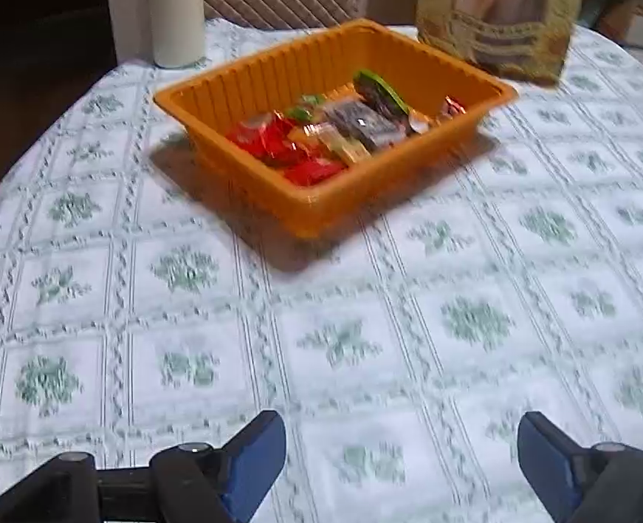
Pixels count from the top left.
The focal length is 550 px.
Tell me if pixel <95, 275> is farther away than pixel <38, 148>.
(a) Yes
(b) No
(b)
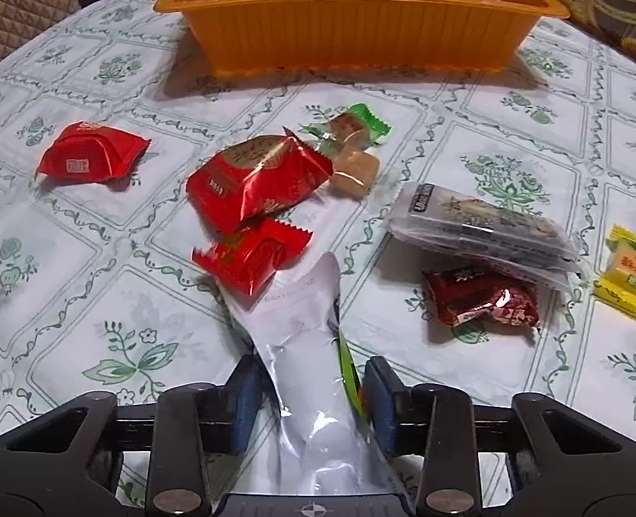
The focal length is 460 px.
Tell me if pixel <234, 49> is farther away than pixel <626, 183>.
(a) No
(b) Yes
(b)
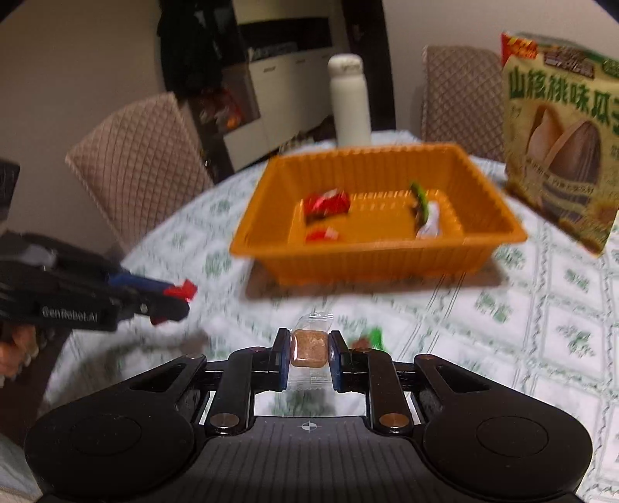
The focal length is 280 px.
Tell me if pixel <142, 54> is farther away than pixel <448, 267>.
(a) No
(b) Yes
(b)
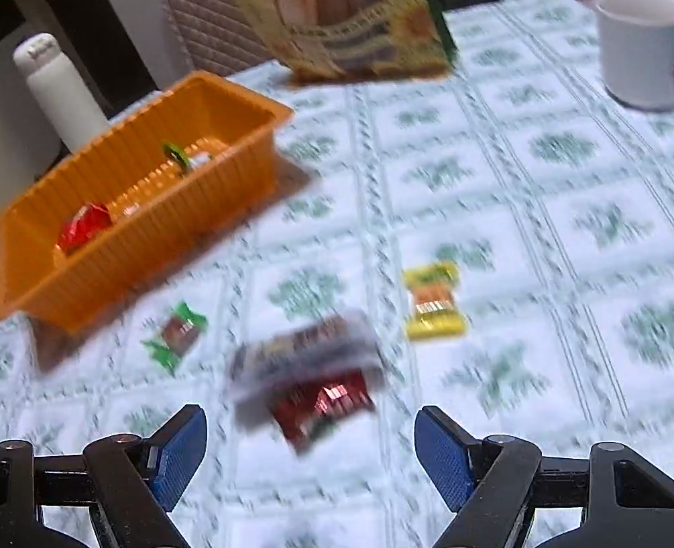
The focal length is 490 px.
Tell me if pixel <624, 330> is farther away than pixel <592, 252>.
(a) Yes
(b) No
(b)
